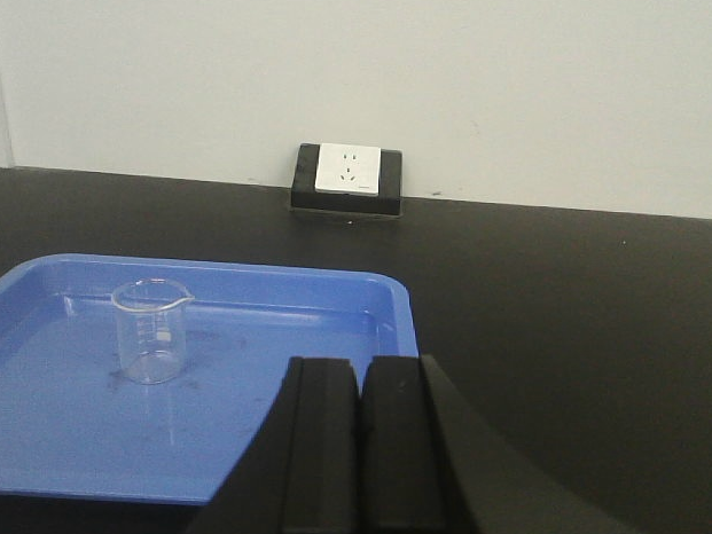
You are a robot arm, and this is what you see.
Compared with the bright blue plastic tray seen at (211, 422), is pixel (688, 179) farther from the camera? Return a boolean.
True
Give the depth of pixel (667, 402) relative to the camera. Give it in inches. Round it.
~17 inches
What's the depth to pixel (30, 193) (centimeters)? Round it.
~74 centimeters
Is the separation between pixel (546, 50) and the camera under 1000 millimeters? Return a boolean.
True
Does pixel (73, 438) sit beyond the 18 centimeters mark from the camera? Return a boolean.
True
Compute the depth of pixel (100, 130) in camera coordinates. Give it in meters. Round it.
~0.81 meters
